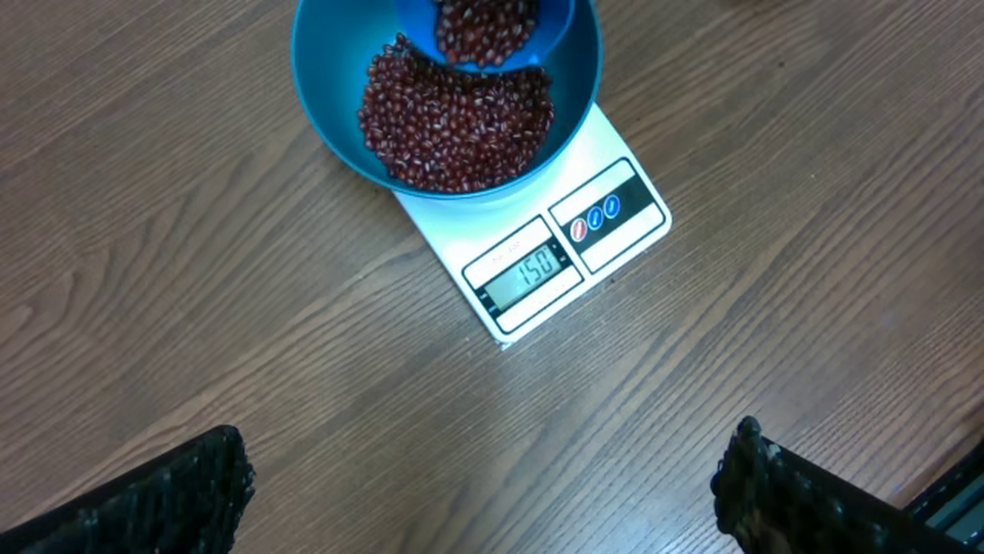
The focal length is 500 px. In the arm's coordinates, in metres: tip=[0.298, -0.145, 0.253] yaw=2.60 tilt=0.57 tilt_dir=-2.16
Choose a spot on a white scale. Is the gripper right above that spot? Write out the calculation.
White scale: at (531, 243)
Spot straight below the gripper: (479, 367)
Error right in the picture ≈ 0.035 m
Error up in the picture ≈ 0.085 m
Picture right, in the arm's axes = (cos(yaw), sin(yaw)) = (cos(2.60), sin(2.60)) = (-0.857, 0.516)
Picture up, in the arm's axes = (-sin(yaw), cos(yaw)) = (-0.516, -0.857)
Move = error right × picture right + error up × picture up = 0.035 × (-0.857, 0.516) + 0.085 × (-0.516, -0.857) = (-0.074, -0.055) m
New position = tip + move = (0.298, -0.145) + (-0.074, -0.055) = (0.224, -0.200) m
Length of the move = √((-0.074)² + (-0.055)²) = 0.092 m
Lined up (within 0.02 m)? 0.092 ≥ 0.02, so no
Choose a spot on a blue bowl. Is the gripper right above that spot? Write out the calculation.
Blue bowl: at (343, 28)
Spot straight below the gripper: (479, 367)
Error right in the picture ≈ -0.086 m
Error up in the picture ≈ 0.207 m
Picture right, in the arm's axes = (cos(yaw), sin(yaw)) = (cos(2.60), sin(2.60)) = (-0.857, 0.516)
Picture up, in the arm's axes = (-sin(yaw), cos(yaw)) = (-0.516, -0.857)
Move = error right × picture right + error up × picture up = -0.086 × (-0.857, 0.516) + 0.207 × (-0.516, -0.857) = (-0.033, -0.222) m
New position = tip + move = (0.298, -0.145) + (-0.033, -0.222) = (0.265, -0.367) m
Length of the move = √((-0.033)² + (-0.222)²) = 0.224 m
Lined up (within 0.02 m)? 0.224 ≥ 0.02, so no
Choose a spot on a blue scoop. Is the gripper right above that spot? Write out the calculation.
Blue scoop: at (418, 30)
Spot straight below the gripper: (479, 367)
Error right in the picture ≈ -0.041 m
Error up in the picture ≈ 0.210 m
Picture right, in the arm's axes = (cos(yaw), sin(yaw)) = (cos(2.60), sin(2.60)) = (-0.857, 0.516)
Picture up, in the arm's axes = (-sin(yaw), cos(yaw)) = (-0.516, -0.857)
Move = error right × picture right + error up × picture up = -0.041 × (-0.857, 0.516) + 0.210 × (-0.516, -0.857) = (-0.073, -0.201) m
New position = tip + move = (0.298, -0.145) + (-0.073, -0.201) = (0.225, -0.346) m
Length of the move = √((-0.073)² + (-0.201)²) = 0.214 m
Lined up (within 0.02 m)? 0.214 ≥ 0.02, so no
